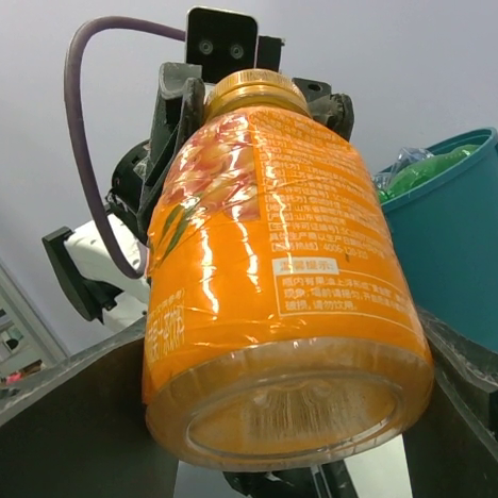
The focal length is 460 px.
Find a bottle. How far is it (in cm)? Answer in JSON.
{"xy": [288, 376], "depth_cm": 7.7}
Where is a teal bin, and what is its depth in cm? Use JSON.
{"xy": [464, 250], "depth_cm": 51.6}
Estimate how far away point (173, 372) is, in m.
0.080
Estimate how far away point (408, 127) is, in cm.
79.4
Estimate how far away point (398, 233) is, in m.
0.516
